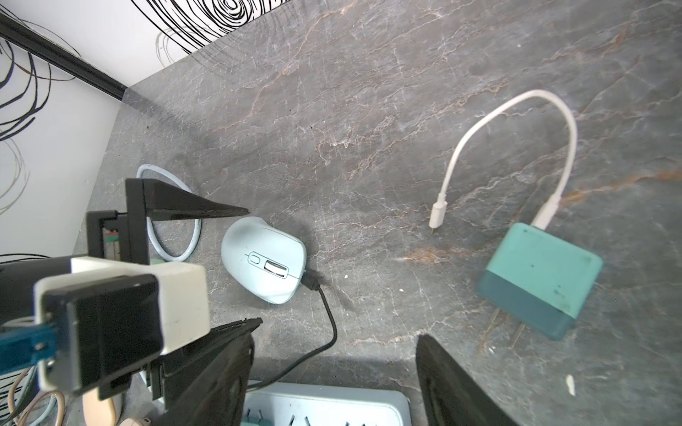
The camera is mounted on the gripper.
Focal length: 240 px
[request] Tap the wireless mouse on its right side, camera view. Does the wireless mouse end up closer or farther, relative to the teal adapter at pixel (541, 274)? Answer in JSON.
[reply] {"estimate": "farther"}
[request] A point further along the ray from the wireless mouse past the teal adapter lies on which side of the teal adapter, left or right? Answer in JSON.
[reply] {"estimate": "right"}
